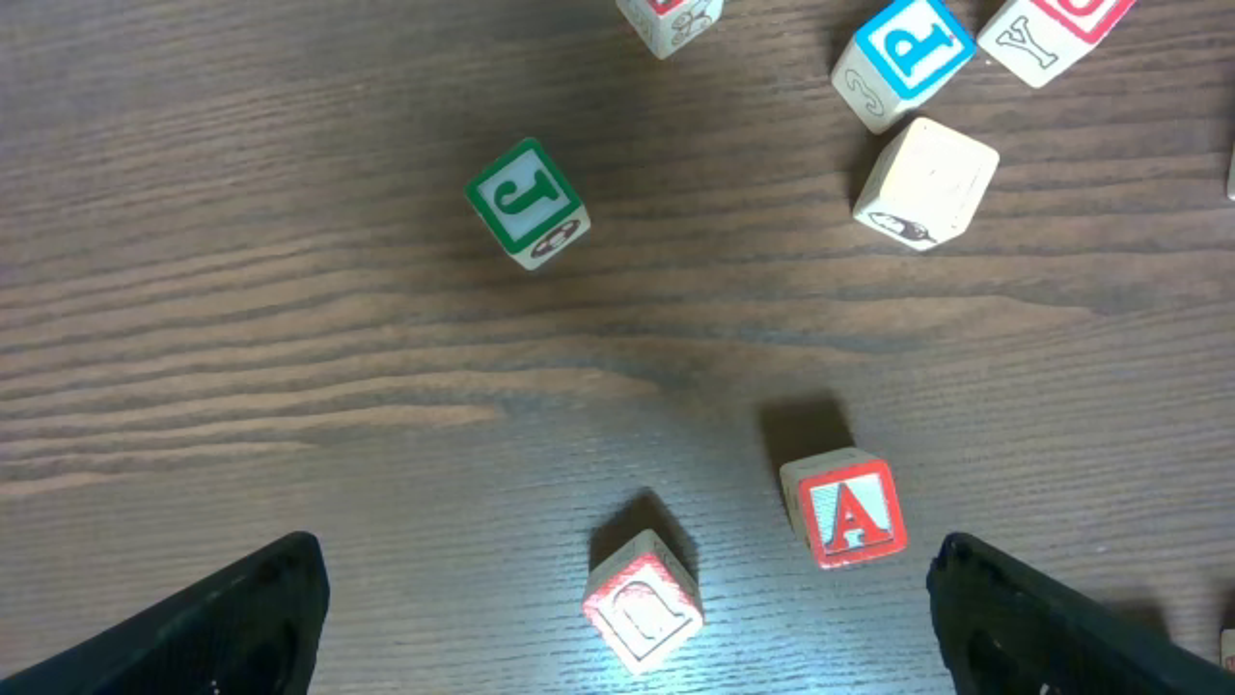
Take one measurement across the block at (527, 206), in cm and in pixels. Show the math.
Physical span ≈ 2.9 cm
Endpoints: (492, 232), (563, 180)
Span in the image = √((563 − 492)² + (232 − 180)²) = 88 px
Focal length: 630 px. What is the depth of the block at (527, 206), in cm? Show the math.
Distance = focal length × physical span ÷ span in the image = 630 × 2.9 ÷ 88 = 20.8 cm
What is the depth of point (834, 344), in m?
0.23
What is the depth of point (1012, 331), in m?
0.23
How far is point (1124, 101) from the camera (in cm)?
22.8
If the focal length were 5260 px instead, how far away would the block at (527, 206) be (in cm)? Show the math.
Distance = focal length × physical span ÷ span in the image = 5260 × 2.9 ÷ 88 = 173.3 cm
